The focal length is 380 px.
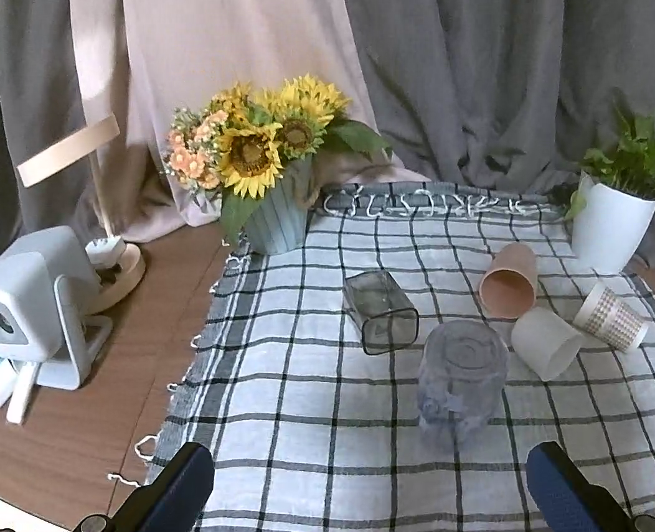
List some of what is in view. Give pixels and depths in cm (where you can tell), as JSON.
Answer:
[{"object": "wooden table", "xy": [82, 450], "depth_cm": 34.9}, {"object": "white cup", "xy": [546, 344], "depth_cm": 34.1}, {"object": "white plant pot", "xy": [611, 226], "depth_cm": 46.5}, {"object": "sunflower pot", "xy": [275, 219], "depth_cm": 57.8}, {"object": "patterned paper cup", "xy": [611, 316], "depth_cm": 36.8}, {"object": "small white projector", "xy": [32, 300]}]

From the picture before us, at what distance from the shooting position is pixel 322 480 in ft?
1.001

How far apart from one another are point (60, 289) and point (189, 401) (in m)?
0.218

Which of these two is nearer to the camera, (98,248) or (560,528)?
(560,528)

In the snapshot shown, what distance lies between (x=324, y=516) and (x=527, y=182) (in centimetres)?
63.9

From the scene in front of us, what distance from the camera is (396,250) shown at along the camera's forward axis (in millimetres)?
595

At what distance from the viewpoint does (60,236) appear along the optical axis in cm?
41.0

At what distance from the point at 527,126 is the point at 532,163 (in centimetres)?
8.1

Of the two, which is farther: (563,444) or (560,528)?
(563,444)

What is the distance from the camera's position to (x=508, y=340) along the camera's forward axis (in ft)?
1.375

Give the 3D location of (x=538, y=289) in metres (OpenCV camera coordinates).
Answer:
(0.302, 0.024, 0.494)

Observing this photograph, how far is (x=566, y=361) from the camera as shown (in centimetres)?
36.0

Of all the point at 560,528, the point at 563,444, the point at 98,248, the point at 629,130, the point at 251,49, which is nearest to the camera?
the point at 560,528

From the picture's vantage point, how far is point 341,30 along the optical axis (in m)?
0.580

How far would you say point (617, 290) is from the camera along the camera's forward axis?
1.563 feet

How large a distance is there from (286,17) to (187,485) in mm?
630

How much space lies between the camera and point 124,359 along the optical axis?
0.466 meters

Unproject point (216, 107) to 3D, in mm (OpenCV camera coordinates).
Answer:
(-148, -213, 464)
